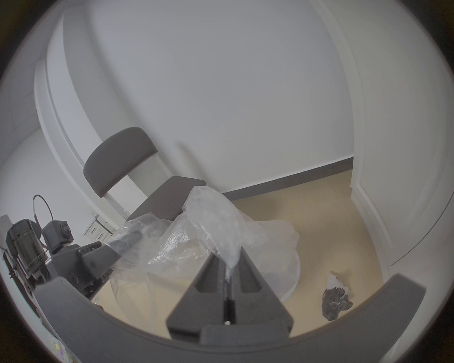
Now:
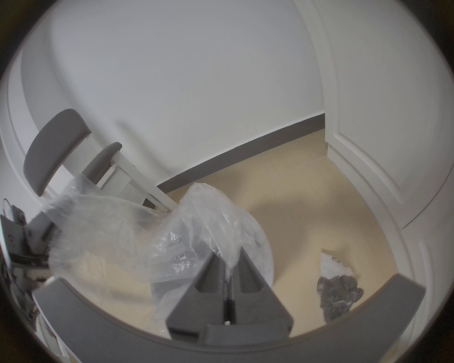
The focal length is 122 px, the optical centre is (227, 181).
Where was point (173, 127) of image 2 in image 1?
[227, 157]
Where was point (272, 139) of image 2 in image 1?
[307, 175]
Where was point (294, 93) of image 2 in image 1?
[330, 139]
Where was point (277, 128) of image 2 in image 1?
[312, 167]
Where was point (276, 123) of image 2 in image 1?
[312, 163]
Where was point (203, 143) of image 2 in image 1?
[250, 172]
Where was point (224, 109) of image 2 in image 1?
[272, 149]
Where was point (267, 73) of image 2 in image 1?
[310, 122]
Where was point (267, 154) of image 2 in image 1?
[301, 187]
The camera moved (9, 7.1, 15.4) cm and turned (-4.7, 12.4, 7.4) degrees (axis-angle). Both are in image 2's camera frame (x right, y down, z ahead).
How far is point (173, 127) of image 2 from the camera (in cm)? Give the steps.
Match in image 1: (227, 157)
Lens distortion: too large to triangulate
Estimated depth: about 53.5 cm
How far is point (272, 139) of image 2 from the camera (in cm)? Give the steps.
Match in image 1: (307, 175)
Lens distortion: too large to triangulate
Estimated depth: about 60.3 cm
